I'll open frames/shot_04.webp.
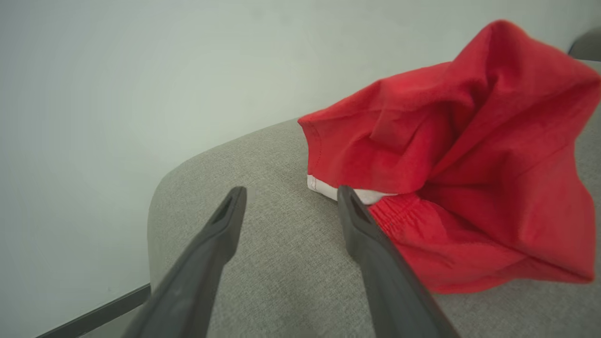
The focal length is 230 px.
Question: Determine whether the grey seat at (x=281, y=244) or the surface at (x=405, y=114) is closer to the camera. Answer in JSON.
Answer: {"answer": "surface at (x=405, y=114)"}

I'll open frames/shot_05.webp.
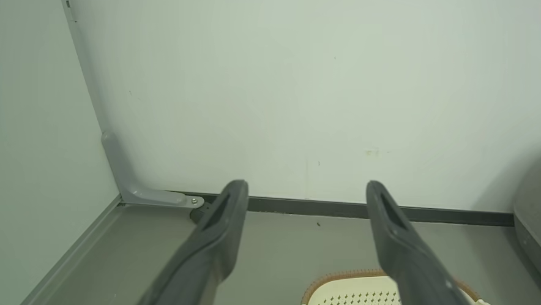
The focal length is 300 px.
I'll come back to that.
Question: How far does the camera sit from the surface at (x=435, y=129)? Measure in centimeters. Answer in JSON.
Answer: {"answer_cm": 63.5}

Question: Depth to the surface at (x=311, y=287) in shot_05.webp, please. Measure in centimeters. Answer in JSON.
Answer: {"answer_cm": 43.7}

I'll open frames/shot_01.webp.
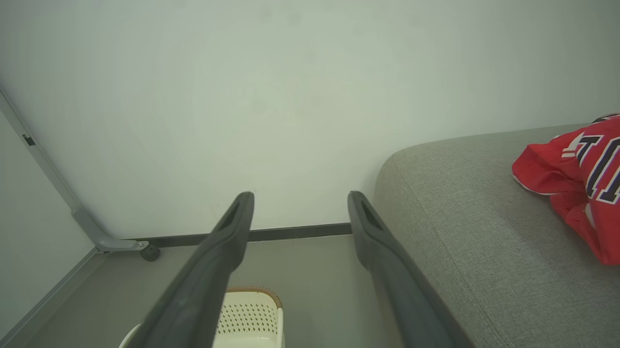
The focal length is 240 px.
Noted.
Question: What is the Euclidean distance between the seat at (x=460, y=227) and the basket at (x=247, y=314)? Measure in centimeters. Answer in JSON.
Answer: {"answer_cm": 47.0}

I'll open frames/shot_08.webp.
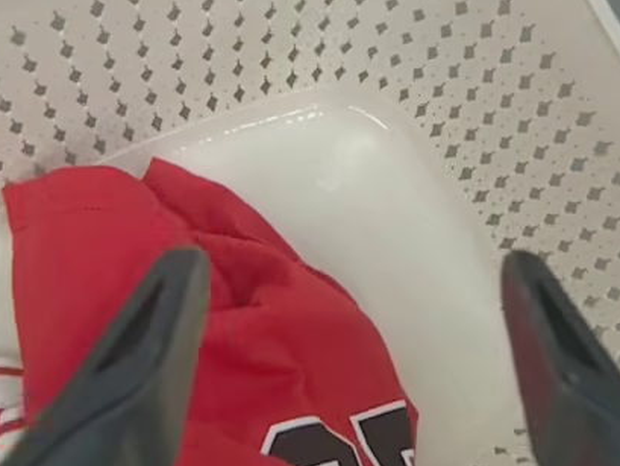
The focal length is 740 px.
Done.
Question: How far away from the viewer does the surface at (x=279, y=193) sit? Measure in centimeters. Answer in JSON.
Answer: {"answer_cm": 34.6}

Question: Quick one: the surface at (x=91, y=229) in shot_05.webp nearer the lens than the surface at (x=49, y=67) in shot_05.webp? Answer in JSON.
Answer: {"answer": false}

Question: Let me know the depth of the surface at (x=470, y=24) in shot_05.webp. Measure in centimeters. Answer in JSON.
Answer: {"answer_cm": 53.0}

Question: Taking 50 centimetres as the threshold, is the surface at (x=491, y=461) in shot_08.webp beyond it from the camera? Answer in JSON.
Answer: {"answer": false}

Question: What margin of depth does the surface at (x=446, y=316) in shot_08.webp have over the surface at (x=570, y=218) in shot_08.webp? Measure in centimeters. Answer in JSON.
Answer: {"answer_cm": 6.1}

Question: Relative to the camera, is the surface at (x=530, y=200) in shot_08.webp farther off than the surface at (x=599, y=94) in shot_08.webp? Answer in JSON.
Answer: {"answer": true}

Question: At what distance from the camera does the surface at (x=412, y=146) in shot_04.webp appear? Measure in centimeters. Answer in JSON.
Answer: {"answer_cm": 11.6}

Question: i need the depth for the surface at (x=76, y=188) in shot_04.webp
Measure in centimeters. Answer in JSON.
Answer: {"answer_cm": 35.0}

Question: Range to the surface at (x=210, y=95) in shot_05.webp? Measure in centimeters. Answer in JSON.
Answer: {"answer_cm": 67.7}

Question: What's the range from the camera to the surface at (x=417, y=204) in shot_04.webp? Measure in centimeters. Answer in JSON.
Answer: {"answer_cm": 12.3}

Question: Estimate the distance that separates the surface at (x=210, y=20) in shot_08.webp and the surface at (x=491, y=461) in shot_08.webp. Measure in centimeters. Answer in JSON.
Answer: {"answer_cm": 19.8}

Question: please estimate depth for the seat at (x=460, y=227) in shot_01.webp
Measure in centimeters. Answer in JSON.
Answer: {"answer_cm": 30.9}

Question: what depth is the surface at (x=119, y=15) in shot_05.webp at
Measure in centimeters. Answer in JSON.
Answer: {"answer_cm": 62.5}

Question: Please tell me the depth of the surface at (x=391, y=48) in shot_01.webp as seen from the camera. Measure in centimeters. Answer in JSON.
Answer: {"answer_cm": 49.3}

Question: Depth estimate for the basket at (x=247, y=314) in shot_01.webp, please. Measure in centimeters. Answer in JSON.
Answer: {"answer_cm": 53.6}

